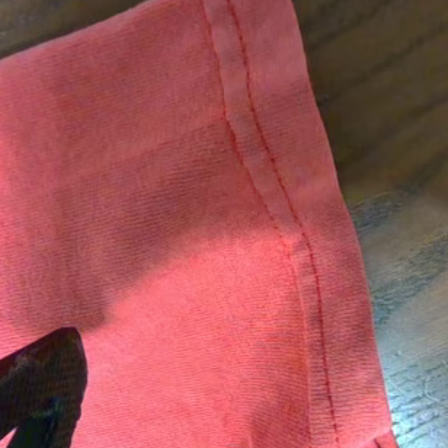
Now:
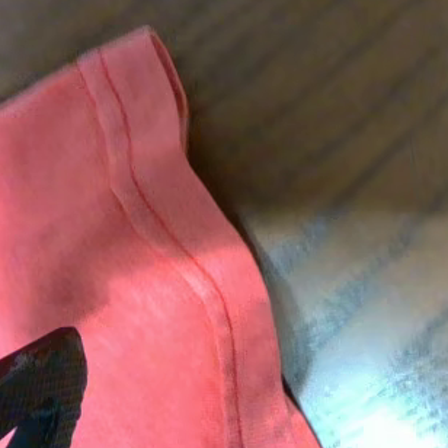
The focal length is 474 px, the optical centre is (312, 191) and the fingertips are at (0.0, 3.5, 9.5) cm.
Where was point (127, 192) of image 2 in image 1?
[242, 122]
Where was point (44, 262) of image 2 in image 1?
[139, 188]
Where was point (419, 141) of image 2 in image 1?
out of view
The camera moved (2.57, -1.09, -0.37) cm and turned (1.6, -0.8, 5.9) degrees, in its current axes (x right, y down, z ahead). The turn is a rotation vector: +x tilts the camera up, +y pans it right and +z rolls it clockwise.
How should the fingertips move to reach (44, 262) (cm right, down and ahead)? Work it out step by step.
Match in image 1: (139, 188)
Lens distortion: small
Corrected for the turn = (139, 188) rotated by (-1.6, 0.8, -5.9) degrees = (148, 219)
Parallax in x = 148 - 44 = 104 px
Pixels from centre = 148 - 312 = -164 px
Depth = (focal length * move right - pixels from centre * move ahead) / parallax = (474 * 2.57 - (-164) * (-0.37)) / 104 = (1218.18 - 60.68) / 104 = 1157.5 / 104 = 11.1 cm
Right of the camera = (x - centre x) * depth / focal length = (44 - 312) * 11.1 / 474 = -6.3 cm
Down from the camera = (y - centre y) * depth / focal length = (262 - 191) * 11.1 / 474 = 1.7 cm
Offset = (right, down, depth) - fingertips = (-6.3, 1.7, 11.1) - (0.0, 3.5, 9.5) = (-6.3, -1.8, 1.6) cm
Between the fingers? no
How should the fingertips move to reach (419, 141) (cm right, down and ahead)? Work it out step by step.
Match in image 1: out of view, so can't triangulate
Depth by eye: about 12.3 cm
Right of the camera = (x - centre x) * depth / focal length = (419 - 312) * 12.3 / 474 = 2.8 cm
Down from the camera = (y - centre y) * depth / focal length = (141 - 191) * 12.3 / 474 = -1.3 cm
Offset = (right, down, depth) - fingertips = (2.8, -1.3, 12.3) - (0.0, 3.5, 9.5) = (2.8, -4.8, 2.8) cm
Between the fingers? no
